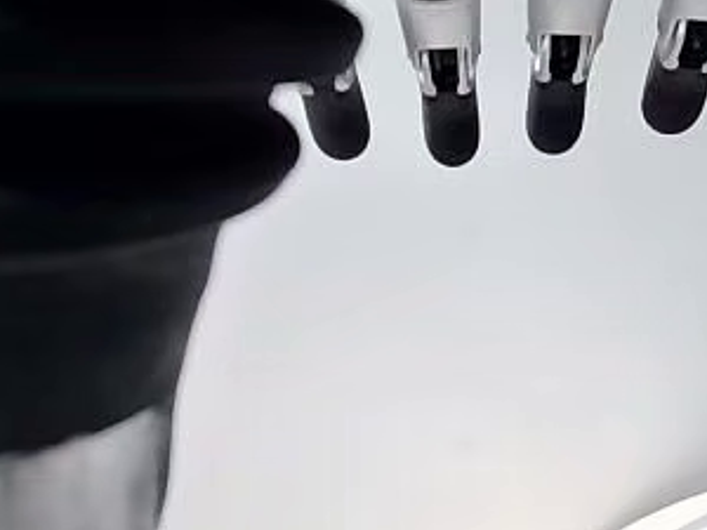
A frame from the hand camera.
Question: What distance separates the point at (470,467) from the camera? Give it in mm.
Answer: In this image, the depth of the point at (470,467) is roughly 629 millimeters.

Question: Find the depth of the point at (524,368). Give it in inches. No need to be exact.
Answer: The point at (524,368) lies at roughly 24 inches from the camera.

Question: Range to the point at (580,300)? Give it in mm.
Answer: The point at (580,300) lies at roughly 579 millimeters from the camera.

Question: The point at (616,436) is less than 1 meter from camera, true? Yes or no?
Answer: yes

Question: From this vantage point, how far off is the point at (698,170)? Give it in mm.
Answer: In camera coordinates, the point at (698,170) has a depth of 538 millimeters.

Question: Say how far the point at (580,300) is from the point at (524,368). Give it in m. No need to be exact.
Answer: The Euclidean distance from the point at (580,300) to the point at (524,368) measures 0.08 meters.

